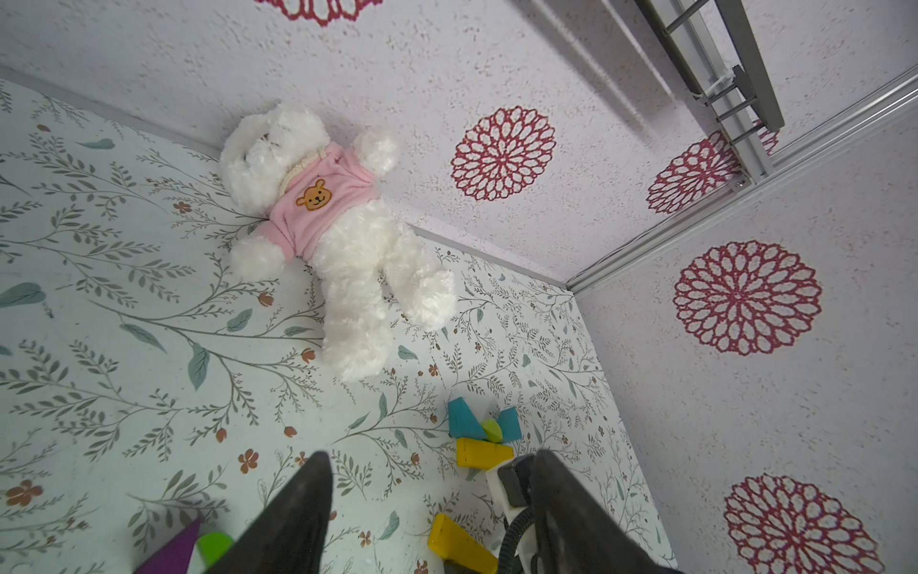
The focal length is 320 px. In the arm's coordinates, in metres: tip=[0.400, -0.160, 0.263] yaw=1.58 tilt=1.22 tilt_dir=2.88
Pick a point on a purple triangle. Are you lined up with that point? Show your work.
Purple triangle: pixel (177, 548)
Spot straight below the gripper: (253, 519)
Gap right in the image: about -0.046 m
Gap up in the image: about -0.018 m
Image right, in the arm's axes = (cos(yaw), sin(yaw)) = (cos(1.58), sin(1.58)) = (-0.009, 1.000)
Image up, in the arm's axes = (-sin(yaw), cos(yaw)) = (-1.000, -0.009)
Move = gap right * image right + gap up * image up = -0.046 * (-0.009, 1.000) + (-0.018) * (-1.000, -0.009) = (0.018, -0.046) m
New position = tip + move = (0.400, -0.160) + (0.018, -0.046) = (0.418, -0.206) m
Length of the move = sqrt(0.018^2 + (-0.046)^2) = 0.049 m
Lined up (within 0.02 m)? 0.049 >= 0.02, so no
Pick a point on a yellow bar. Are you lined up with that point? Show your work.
Yellow bar: pixel (451, 543)
Spot straight below the gripper: (253, 519)
Gap right in the image: about 0.185 m
Gap up in the image: about -0.014 m
Image right, in the arm's axes = (cos(yaw), sin(yaw)) = (cos(1.58), sin(1.58)) = (-0.009, 1.000)
Image up, in the arm's axes = (-sin(yaw), cos(yaw)) = (-1.000, -0.009)
Move = gap right * image right + gap up * image up = 0.185 * (-0.009, 1.000) + (-0.014) * (-1.000, -0.009) = (0.012, 0.185) m
New position = tip + move = (0.400, -0.160) + (0.012, 0.185) = (0.412, 0.025) m
Length of the move = sqrt(0.012^2 + 0.185^2) = 0.185 m
Lined up (within 0.02 m)? 0.185 >= 0.02, so no
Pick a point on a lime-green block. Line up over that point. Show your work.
Lime-green block: pixel (492, 429)
Spot straight below the gripper: (253, 519)
Gap right in the image: about 0.251 m
Gap up in the image: about 0.097 m
Image right, in the arm's axes = (cos(yaw), sin(yaw)) = (cos(1.58), sin(1.58)) = (-0.009, 1.000)
Image up, in the arm's axes = (-sin(yaw), cos(yaw)) = (-1.000, -0.009)
Move = gap right * image right + gap up * image up = 0.251 * (-0.009, 1.000) + 0.097 * (-1.000, -0.009) = (-0.099, 0.250) m
New position = tip + move = (0.400, -0.160) + (-0.099, 0.250) = (0.301, 0.090) m
Length of the move = sqrt((-0.099)^2 + 0.250^2) = 0.269 m
Lined up already (within 0.02 m)? 0.269 >= 0.02, so no
